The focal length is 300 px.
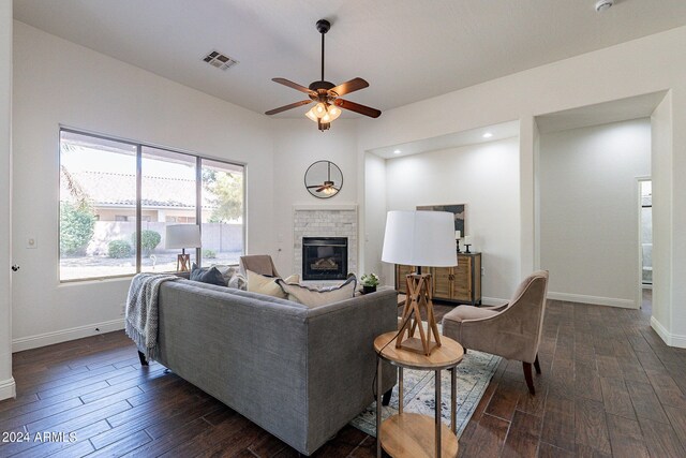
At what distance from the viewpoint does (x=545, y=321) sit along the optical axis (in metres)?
4.02

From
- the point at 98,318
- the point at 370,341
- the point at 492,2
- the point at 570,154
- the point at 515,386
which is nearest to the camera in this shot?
the point at 370,341

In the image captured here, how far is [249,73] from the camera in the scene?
159 inches

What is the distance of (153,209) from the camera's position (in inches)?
166

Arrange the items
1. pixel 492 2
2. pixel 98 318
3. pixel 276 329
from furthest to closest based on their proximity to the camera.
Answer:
pixel 98 318, pixel 492 2, pixel 276 329

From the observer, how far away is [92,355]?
9.60ft

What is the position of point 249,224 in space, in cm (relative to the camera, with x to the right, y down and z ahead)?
(-165, -8, 524)

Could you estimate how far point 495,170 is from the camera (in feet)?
16.4

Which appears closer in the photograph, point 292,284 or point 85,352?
point 292,284

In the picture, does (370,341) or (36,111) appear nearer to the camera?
(370,341)

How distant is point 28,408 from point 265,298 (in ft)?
6.30

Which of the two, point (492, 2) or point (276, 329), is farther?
point (492, 2)

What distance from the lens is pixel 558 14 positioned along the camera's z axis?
2920 millimetres

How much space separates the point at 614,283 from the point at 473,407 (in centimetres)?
419

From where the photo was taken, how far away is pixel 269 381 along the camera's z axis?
156cm

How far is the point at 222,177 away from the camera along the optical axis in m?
5.06

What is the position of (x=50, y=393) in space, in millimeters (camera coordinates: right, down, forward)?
(-2193, 1231, 2230)

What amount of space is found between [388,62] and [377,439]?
155 inches

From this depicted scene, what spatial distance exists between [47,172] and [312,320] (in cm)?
370

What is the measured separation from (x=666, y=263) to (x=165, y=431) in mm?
4923

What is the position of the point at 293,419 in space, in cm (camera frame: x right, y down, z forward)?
(-25, 94, 146)

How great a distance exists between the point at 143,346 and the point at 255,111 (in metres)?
4.15

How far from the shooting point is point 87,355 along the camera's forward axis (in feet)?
9.60
